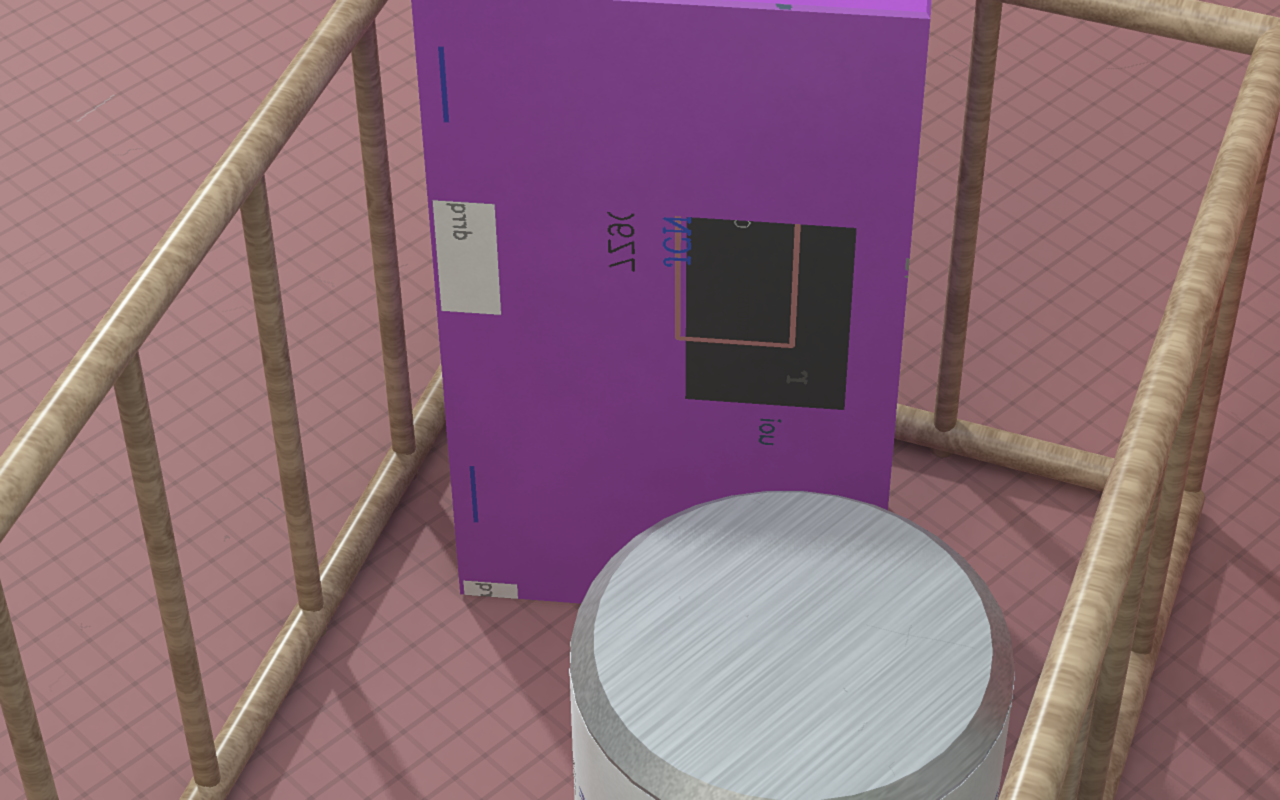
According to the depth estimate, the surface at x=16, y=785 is 565 millimeters from the camera.
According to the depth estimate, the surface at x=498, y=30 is 487 millimeters from the camera.
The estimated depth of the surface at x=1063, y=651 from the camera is 410 millimeters.
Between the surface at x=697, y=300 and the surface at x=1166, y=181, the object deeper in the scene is the surface at x=1166, y=181.
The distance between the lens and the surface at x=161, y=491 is 492 millimeters.
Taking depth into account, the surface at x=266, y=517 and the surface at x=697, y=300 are 139 millimeters apart.
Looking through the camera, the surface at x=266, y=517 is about 617 millimeters away.
